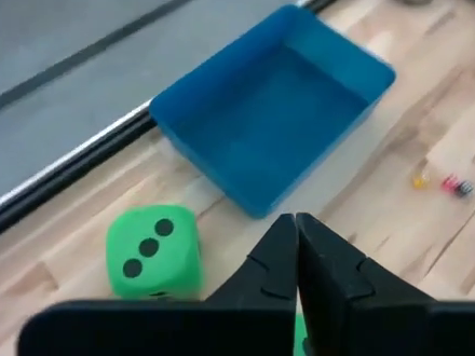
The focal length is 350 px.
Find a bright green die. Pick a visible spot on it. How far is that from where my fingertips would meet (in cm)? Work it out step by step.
Where the fingertips would meet: at (296, 226), depth ~ 11.0 cm
Bright green die: at (151, 247), depth ~ 31.2 cm
Ahead = object depth - fingertip depth = 31.2 - 11.0 = 20.2 cm
Right of the fingertips ~ -11.1 cm
Down from the fingertips ~ 5.5 cm
Straight-line distance = sqrt(ahead**2 + right**2 + down**2) = sqrt(20.2**2 + (-11.1)**2 + 5.5**2) = 23.7 cm
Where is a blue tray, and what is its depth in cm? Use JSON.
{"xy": [257, 113], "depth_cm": 47.3}
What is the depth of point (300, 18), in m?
0.481
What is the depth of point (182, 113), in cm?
45.3
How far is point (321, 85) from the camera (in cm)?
49.8
